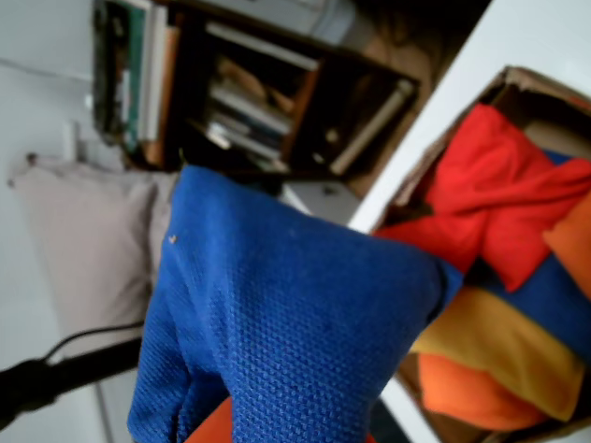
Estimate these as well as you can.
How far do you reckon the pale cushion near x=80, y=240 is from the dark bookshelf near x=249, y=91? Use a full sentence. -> The dark bookshelf near x=249, y=91 lies at a distance from the pale cushion near x=80, y=240 of about 79 centimeters.
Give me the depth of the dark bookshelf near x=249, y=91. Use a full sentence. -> The camera sees the dark bookshelf near x=249, y=91 at a depth of 81 centimeters.
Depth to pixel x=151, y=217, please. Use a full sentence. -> The z-distance from the camera to pixel x=151, y=217 is 113 centimeters.
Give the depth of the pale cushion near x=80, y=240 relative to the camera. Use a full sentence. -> From the lens, the pale cushion near x=80, y=240 is about 111 centimeters away.
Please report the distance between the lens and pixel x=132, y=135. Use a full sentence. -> The z-distance from the camera to pixel x=132, y=135 is 73 centimeters.
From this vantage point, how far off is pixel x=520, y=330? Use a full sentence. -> Pixel x=520, y=330 is at a depth of 18 centimeters.
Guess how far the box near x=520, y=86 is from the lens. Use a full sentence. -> The image puts the box near x=520, y=86 at a depth of 17 centimeters.
